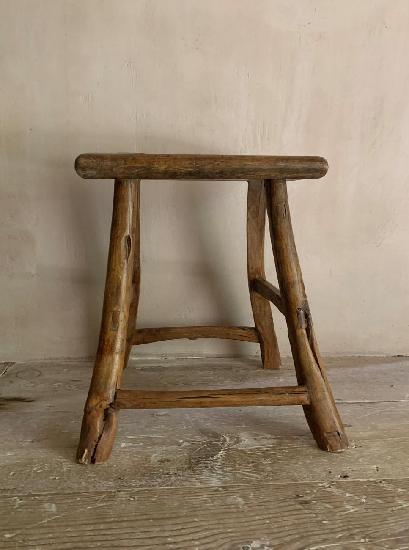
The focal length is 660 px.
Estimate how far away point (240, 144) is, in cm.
140.9
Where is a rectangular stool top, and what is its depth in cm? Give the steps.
Pixel: (198, 166)
Edges: (75, 166), (326, 168)
Size in the image = √((326 - 75)² + (168 - 166)²) = 251 px
True size ≈ 40.0 cm
Distance from the camera = focal length × true size / size in the image = 660 × 40.0 / 251 = 105.2 cm
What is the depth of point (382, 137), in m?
1.439
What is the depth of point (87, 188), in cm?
140.4
